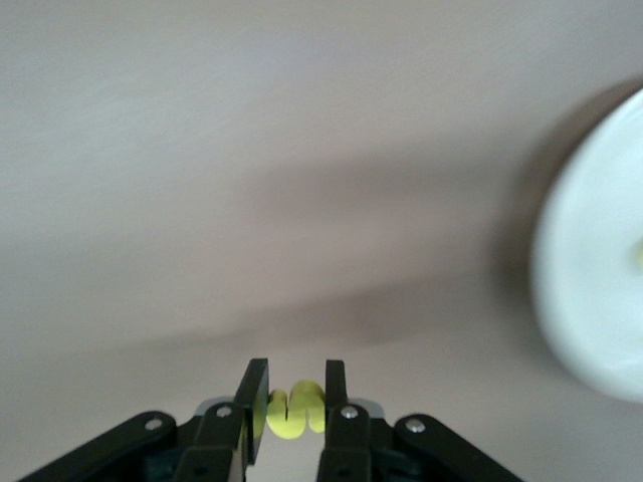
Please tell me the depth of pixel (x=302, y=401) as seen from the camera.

15.1 centimeters

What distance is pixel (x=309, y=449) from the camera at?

26.1 centimeters

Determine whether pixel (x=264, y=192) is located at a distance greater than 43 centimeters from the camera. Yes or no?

no

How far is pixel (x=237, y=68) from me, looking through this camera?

19.8 centimeters

